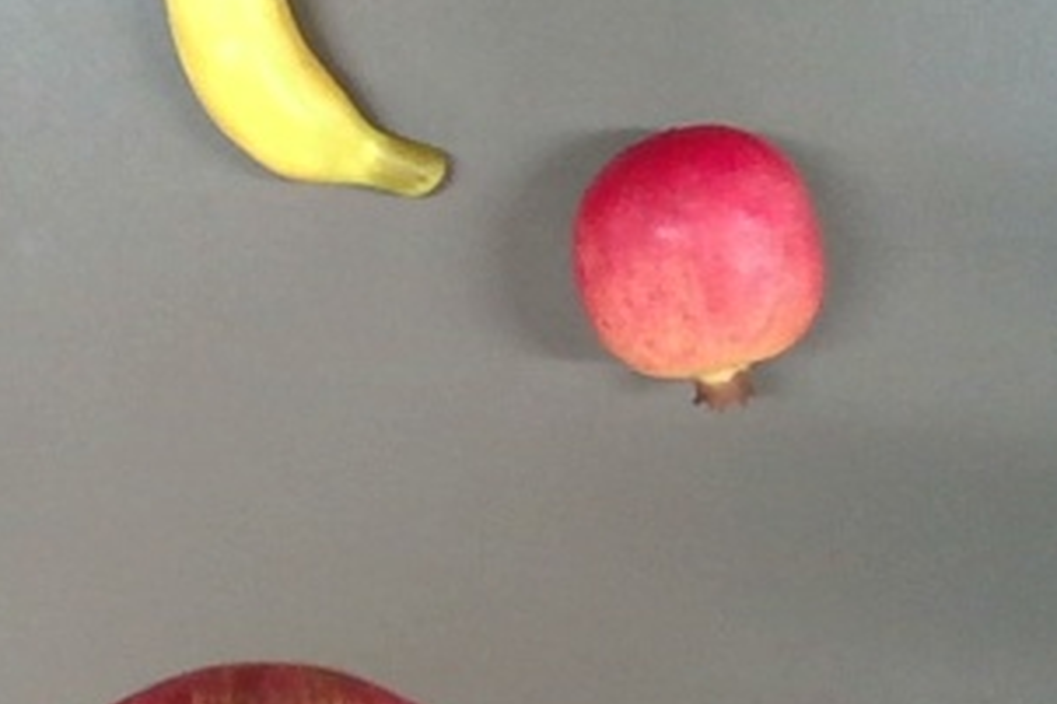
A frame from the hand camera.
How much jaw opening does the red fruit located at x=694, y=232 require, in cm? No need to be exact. 8
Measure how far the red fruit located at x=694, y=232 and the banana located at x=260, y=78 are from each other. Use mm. 144
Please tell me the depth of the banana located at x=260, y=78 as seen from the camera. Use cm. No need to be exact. 43
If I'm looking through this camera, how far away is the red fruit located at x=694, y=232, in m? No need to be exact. 0.39
